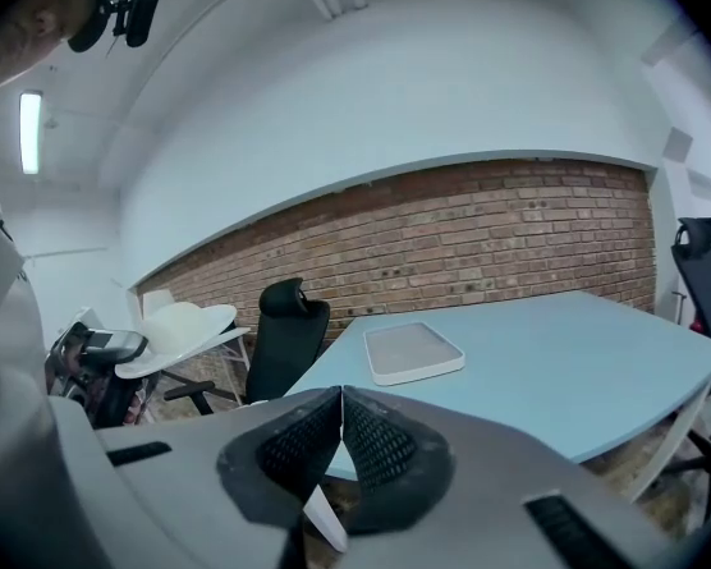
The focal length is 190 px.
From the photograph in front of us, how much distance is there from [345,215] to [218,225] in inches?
33.25

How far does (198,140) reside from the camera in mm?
1037

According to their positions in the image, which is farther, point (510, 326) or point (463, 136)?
point (463, 136)

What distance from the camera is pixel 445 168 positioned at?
0.834m

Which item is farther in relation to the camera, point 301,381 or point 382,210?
point 382,210

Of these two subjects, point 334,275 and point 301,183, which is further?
point 334,275

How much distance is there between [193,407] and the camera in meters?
1.291

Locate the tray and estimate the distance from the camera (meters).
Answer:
(412, 350), 0.519 meters

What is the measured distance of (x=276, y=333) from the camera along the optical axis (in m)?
0.868

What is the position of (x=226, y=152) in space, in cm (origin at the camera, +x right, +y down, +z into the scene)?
(-82.9, -87.8, 98.1)

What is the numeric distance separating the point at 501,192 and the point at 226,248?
172.6cm

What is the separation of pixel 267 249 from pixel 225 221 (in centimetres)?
33.2

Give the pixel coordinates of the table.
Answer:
(576, 345)

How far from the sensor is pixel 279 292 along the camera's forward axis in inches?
33.02

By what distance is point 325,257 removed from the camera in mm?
1052

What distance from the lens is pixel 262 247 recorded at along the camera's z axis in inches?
45.43

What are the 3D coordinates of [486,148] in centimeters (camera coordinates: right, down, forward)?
(57.3, -58.8, 66.0)

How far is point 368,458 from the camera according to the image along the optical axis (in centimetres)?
7.4

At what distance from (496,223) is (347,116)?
0.886m
